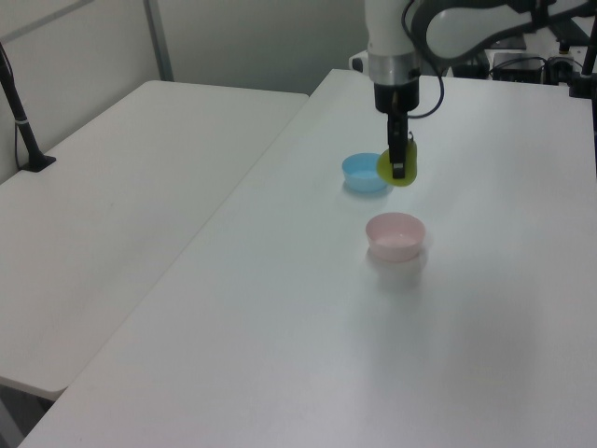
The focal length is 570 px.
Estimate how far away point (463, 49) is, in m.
0.77
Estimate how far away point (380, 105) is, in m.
0.95
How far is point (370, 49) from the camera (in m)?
0.90
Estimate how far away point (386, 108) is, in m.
0.94
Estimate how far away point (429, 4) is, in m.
0.76
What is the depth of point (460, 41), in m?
0.76
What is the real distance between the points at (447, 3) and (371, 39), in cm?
16.3
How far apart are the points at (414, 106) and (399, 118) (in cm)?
3.1
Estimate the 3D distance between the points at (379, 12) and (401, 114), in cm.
17.1
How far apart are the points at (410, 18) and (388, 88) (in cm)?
12.0
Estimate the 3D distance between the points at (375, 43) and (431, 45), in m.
0.13
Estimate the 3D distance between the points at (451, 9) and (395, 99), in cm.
20.0
